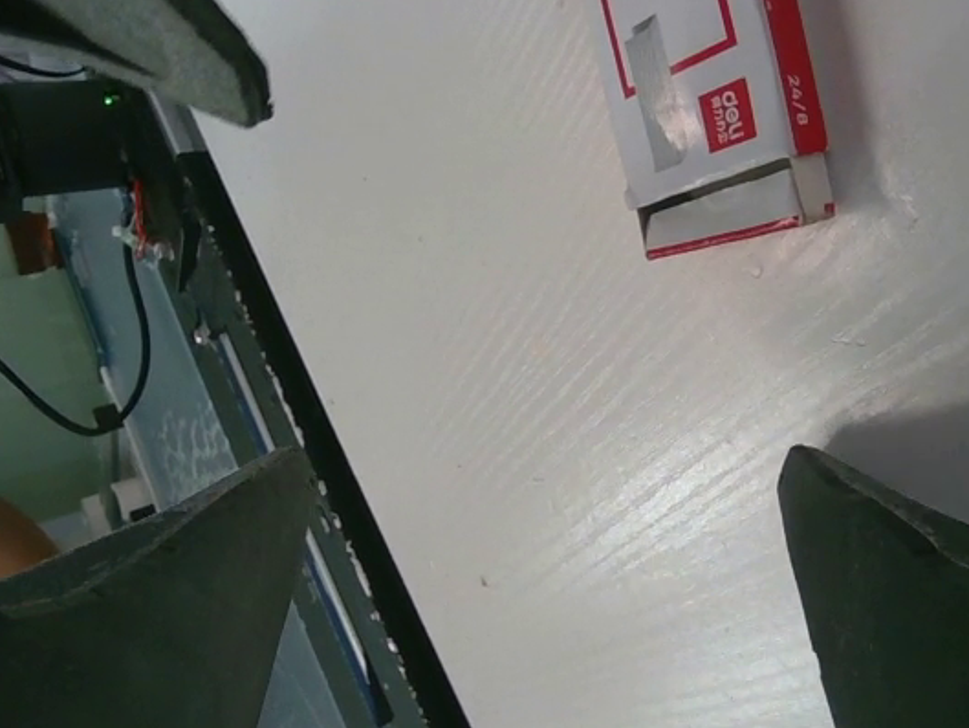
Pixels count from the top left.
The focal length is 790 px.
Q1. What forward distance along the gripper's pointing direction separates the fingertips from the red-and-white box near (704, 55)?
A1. 4.2 cm

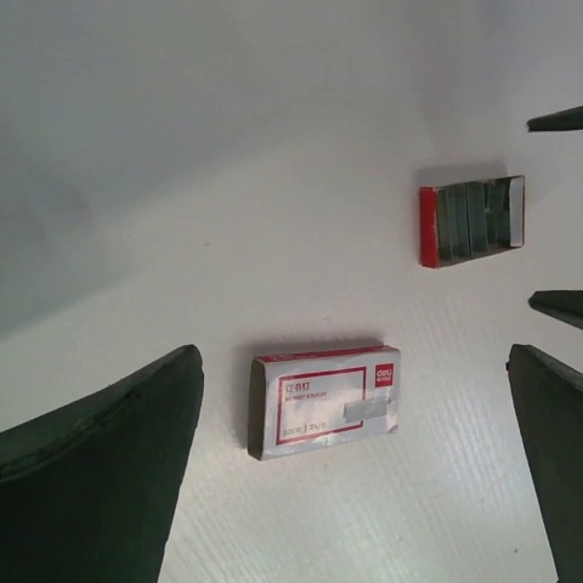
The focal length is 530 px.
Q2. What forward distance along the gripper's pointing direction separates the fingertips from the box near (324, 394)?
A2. 2.2 cm

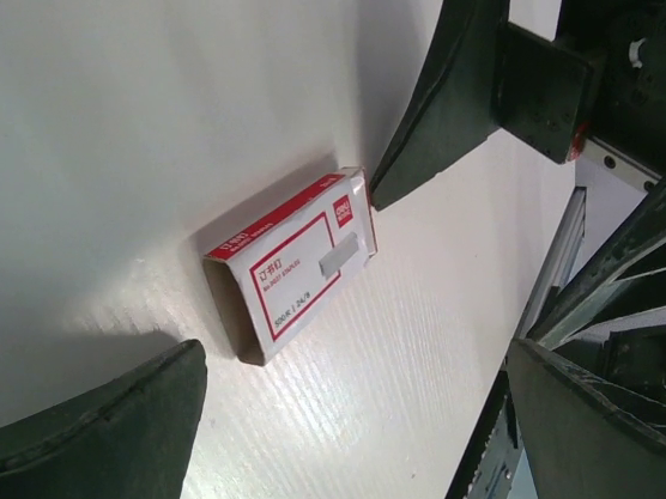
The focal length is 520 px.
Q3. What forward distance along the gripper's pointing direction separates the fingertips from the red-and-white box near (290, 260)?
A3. 3.3 cm

